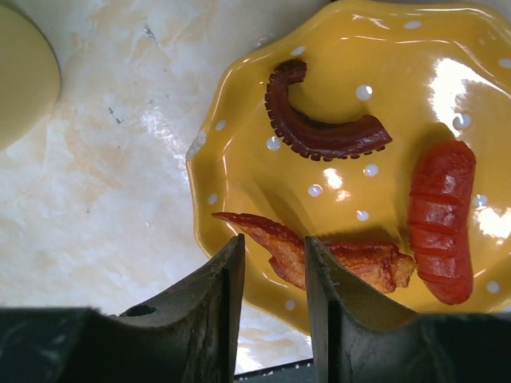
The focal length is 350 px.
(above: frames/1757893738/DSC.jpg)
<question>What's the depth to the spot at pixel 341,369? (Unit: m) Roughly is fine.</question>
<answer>0.06 m</answer>
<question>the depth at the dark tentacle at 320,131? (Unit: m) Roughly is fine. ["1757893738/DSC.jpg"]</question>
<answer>0.16 m</answer>
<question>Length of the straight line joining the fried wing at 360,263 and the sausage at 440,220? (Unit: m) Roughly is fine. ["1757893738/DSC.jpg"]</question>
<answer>0.05 m</answer>
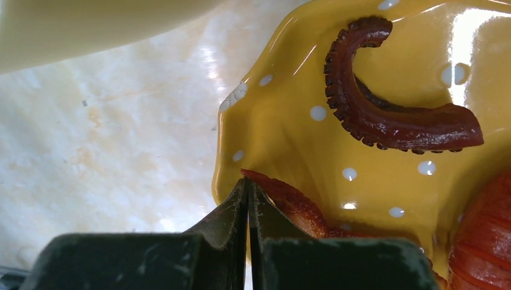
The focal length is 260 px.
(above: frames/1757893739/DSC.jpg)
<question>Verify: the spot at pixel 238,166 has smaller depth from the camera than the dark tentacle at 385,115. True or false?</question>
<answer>false</answer>
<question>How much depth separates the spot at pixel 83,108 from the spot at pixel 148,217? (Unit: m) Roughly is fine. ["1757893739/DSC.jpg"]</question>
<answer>0.04 m</answer>
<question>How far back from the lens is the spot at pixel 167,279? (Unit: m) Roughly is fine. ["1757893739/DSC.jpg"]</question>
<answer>0.03 m</answer>
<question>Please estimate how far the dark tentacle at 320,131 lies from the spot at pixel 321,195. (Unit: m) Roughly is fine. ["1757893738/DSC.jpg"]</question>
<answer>0.04 m</answer>
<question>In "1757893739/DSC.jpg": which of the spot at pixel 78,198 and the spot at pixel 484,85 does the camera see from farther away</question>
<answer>the spot at pixel 78,198</answer>
